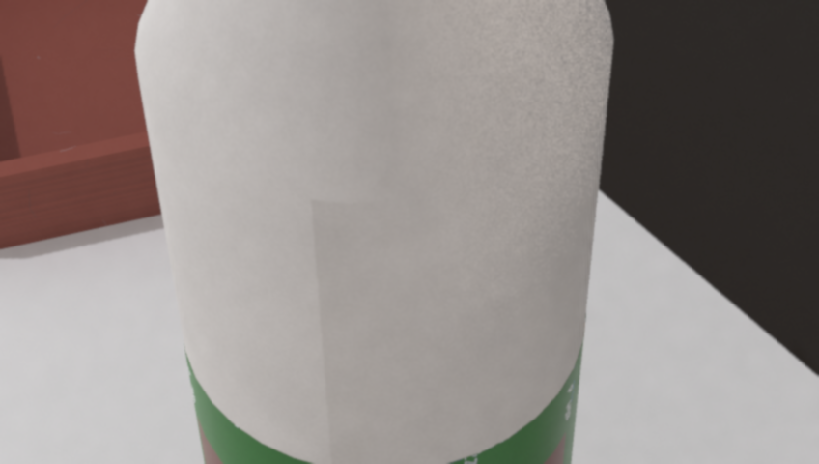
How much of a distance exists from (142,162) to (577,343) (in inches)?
10.59

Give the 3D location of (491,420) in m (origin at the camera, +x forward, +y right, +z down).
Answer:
(0.332, 0.016, 0.037)

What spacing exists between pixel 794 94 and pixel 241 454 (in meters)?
0.60

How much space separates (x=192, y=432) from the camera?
53.3 centimetres

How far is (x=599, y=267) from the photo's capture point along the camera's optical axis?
0.58 meters

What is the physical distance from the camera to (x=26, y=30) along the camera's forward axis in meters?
0.67

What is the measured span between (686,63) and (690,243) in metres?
0.13

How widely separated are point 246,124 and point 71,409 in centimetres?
28.4

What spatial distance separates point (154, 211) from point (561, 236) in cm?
31.3

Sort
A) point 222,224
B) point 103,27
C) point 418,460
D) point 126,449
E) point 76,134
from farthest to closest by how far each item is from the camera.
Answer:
1. point 103,27
2. point 76,134
3. point 126,449
4. point 418,460
5. point 222,224

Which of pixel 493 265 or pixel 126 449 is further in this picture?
pixel 126 449

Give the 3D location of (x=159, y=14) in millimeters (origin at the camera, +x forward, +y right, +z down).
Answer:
(296, -44, -39)

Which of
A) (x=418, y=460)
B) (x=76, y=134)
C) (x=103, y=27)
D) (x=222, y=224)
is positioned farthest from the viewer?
(x=103, y=27)

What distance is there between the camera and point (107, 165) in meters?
0.58

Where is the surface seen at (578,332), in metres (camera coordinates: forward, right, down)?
(0.346, 0.035, 0.021)

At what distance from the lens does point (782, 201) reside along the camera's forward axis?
939mm

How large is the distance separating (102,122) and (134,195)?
0.172 feet

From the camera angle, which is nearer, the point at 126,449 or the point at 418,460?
the point at 418,460

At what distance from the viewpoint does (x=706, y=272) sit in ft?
3.40

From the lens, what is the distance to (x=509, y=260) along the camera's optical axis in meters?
0.30

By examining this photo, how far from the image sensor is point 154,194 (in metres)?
0.59

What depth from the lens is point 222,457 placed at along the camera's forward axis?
360 mm
